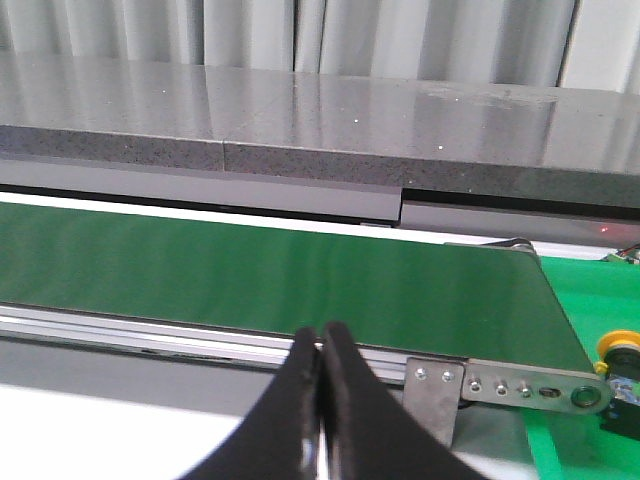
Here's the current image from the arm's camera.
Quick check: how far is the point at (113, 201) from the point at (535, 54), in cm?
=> approximately 92.7 centimetres
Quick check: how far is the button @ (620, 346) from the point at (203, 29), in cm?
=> approximately 115.0 centimetres
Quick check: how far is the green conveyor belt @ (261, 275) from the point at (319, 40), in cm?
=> approximately 95.1 centimetres
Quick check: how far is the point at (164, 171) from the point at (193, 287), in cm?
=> approximately 32.0 centimetres
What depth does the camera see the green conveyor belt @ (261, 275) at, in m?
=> approximately 0.372 metres
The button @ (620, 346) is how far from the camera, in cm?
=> approximately 37.0 centimetres
